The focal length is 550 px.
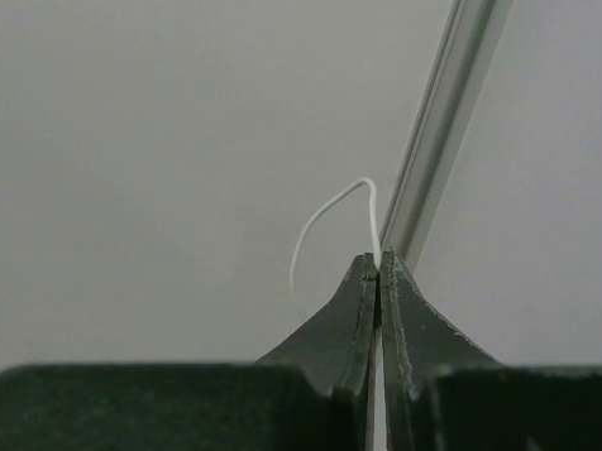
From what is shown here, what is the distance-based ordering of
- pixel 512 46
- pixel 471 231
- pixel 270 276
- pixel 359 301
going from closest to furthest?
pixel 359 301 < pixel 512 46 < pixel 471 231 < pixel 270 276

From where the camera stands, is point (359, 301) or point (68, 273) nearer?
point (359, 301)

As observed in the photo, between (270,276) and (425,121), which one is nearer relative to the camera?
(425,121)

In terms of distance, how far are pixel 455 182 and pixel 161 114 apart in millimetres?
224

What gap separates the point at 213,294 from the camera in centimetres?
50.3

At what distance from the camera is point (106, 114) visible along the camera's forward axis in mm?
415

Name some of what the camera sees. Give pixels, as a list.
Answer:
- white wire (372, 207)

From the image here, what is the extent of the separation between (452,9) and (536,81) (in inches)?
3.10

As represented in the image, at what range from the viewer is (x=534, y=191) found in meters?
0.41

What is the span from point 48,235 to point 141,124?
0.13m

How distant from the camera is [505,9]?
0.34 meters

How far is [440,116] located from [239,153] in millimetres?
154

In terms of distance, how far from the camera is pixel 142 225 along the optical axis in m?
0.47

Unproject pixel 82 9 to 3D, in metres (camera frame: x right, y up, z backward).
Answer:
(-0.141, 0.142, -0.375)

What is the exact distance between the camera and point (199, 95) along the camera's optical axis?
40.1cm

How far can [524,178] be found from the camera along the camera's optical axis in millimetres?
403

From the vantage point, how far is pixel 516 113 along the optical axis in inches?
14.78

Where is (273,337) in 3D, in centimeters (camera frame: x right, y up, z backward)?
(-2.3, -10.5, -52.7)
